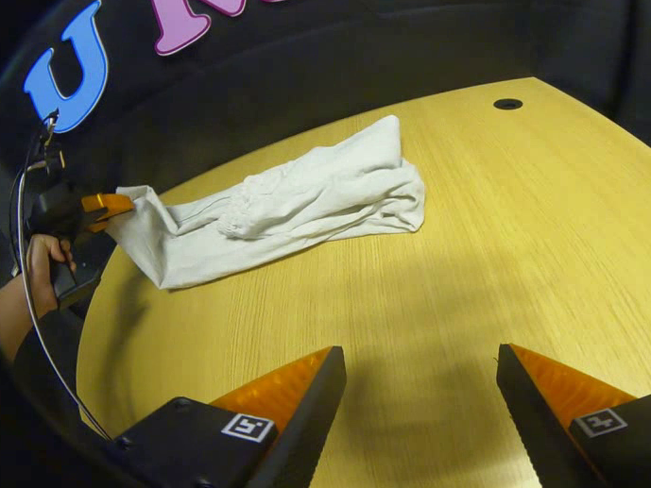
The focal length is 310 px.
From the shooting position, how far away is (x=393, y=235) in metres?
0.344

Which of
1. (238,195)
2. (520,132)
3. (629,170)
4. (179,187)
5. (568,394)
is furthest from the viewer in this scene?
(179,187)

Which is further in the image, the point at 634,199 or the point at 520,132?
the point at 520,132

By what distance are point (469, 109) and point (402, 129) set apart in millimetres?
138

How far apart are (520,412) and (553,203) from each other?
0.280 m

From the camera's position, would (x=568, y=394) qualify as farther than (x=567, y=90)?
No

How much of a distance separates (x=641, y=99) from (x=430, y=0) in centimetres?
54.6

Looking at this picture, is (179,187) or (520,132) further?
(179,187)

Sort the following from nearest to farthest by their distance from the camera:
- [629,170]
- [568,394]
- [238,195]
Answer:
[568,394] < [629,170] < [238,195]

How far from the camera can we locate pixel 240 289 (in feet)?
1.306

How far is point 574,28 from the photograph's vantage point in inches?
12.31

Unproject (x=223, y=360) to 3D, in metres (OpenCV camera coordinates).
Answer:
(-0.132, 0.156, 0.329)

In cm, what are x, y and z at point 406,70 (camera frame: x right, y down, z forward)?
(14.3, -40.4, 50.8)

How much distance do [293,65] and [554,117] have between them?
501 mm

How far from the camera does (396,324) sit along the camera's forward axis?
266 mm

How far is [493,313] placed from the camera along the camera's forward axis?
0.736 feet

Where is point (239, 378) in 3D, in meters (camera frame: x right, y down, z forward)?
(-0.107, 0.168, 0.302)

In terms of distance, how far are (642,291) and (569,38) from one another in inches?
25.40

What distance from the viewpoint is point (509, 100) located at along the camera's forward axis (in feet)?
1.431

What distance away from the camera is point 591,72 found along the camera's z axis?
1.234ft

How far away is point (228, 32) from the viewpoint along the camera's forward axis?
41.9cm

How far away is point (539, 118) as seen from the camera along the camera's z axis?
36.5cm

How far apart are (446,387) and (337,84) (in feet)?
1.996
